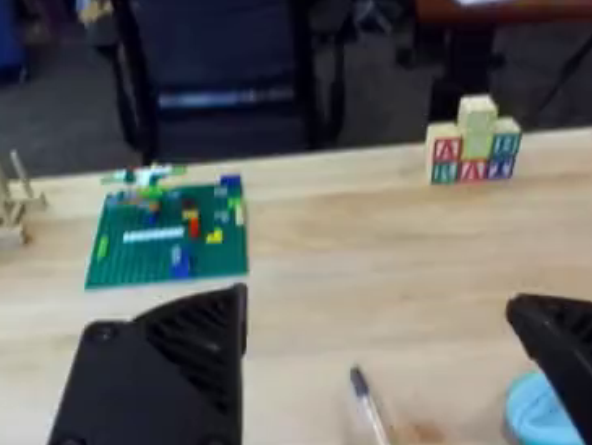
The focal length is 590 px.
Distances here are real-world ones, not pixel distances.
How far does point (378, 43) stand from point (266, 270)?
293.3 centimetres

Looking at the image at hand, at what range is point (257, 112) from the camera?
1563mm

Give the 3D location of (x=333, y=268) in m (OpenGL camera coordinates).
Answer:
(0.035, -0.044, -0.569)

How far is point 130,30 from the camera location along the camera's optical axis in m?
1.412

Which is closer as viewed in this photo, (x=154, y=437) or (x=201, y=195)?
(x=154, y=437)

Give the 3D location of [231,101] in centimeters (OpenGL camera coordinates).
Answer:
(-17.0, 31.3, -153.8)

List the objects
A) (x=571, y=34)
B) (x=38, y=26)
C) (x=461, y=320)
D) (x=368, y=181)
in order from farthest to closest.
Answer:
(x=38, y=26), (x=571, y=34), (x=368, y=181), (x=461, y=320)

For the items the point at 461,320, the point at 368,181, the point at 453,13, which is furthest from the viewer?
the point at 453,13

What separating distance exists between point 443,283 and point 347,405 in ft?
0.530

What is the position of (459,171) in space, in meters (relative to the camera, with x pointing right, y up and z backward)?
(0.180, 0.056, -0.673)

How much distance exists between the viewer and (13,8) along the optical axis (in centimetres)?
367.6

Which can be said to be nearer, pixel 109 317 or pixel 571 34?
pixel 109 317

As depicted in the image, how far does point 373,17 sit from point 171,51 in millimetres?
2289

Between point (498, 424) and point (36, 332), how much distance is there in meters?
0.390

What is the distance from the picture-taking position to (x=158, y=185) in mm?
635

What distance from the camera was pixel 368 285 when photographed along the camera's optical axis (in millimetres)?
549

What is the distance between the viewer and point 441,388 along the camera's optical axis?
457 millimetres

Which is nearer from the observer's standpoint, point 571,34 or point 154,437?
point 154,437

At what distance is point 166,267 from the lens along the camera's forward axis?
57.4cm

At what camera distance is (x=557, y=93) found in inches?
104.95

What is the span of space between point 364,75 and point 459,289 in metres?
2.522

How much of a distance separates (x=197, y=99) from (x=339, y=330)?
1.147 meters

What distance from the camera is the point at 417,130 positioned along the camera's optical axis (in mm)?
2473
